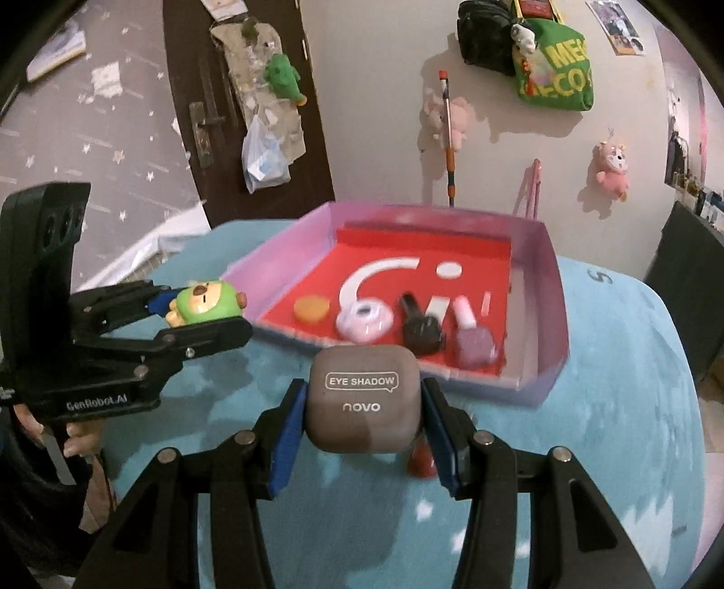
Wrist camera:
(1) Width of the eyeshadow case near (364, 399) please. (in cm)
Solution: About 4.6 cm, judging by the image.
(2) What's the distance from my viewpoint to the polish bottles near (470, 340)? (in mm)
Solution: I'd say 218 mm.
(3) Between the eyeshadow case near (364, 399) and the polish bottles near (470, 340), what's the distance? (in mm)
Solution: Looks like 143 mm.
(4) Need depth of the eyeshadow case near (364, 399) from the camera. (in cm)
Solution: 10.6 cm.
